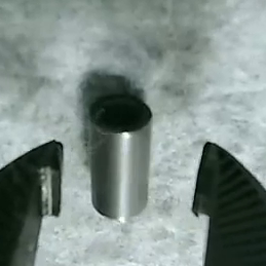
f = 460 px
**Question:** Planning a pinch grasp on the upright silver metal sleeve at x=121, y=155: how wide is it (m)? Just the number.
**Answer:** 0.017

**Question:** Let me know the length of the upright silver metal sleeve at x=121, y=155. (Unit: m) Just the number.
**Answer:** 0.041

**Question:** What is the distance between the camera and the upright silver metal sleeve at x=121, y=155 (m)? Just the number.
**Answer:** 0.126

